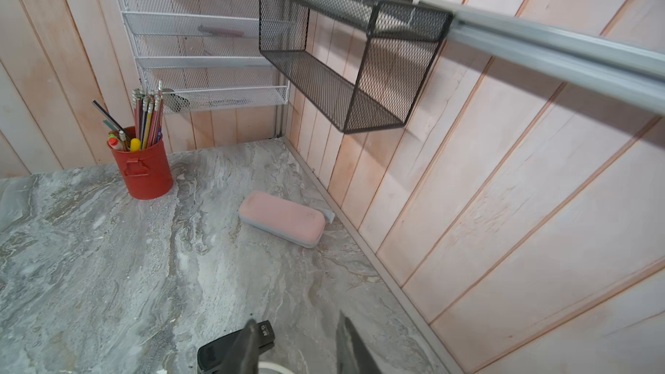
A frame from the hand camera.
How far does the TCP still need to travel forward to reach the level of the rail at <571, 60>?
Around 16.8 centimeters.
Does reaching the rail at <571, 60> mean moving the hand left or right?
Right.
